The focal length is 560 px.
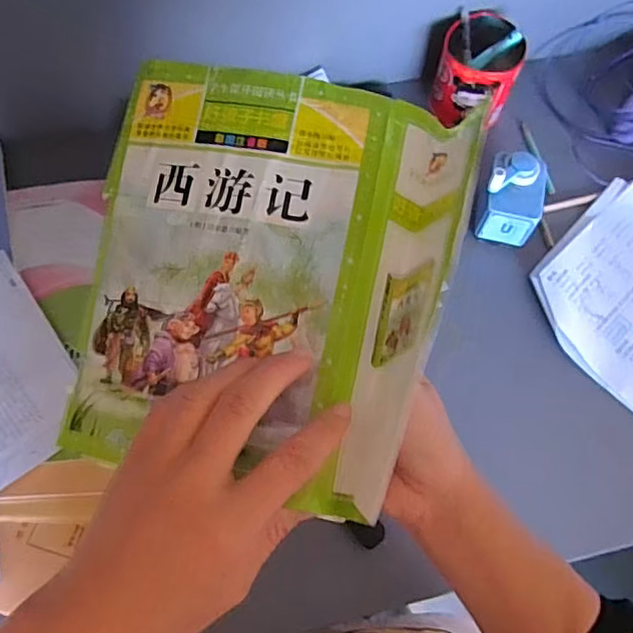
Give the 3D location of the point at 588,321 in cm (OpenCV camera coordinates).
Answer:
(28.6, 0.5, 58.4)

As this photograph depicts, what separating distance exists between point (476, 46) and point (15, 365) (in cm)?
59.6

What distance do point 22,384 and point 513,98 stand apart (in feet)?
2.114

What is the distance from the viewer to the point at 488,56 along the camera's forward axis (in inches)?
25.02

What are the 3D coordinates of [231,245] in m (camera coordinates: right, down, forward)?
(-0.047, -0.040, 0.311)

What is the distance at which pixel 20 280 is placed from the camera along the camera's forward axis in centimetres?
56.0

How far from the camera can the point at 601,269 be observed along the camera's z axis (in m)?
0.610

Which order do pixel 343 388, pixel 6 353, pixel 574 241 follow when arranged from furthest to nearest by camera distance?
pixel 574 241 → pixel 6 353 → pixel 343 388

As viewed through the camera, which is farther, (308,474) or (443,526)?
(443,526)

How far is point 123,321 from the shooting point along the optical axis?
31.7 centimetres

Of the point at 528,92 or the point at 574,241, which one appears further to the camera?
the point at 528,92

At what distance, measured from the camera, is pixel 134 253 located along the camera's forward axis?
0.320 meters

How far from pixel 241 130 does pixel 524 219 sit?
0.357 metres

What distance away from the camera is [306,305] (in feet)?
0.978

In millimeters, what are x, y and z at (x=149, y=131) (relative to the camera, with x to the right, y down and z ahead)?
(-101, -112, 336)

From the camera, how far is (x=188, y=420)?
23.7 cm

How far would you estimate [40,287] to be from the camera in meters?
0.563

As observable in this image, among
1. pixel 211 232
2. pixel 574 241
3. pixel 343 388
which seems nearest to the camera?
pixel 343 388

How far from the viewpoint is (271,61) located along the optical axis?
0.736 m

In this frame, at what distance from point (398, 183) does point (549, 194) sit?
417mm

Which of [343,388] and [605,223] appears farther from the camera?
[605,223]

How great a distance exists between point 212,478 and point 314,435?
1.90 inches

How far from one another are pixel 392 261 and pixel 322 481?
12.5cm
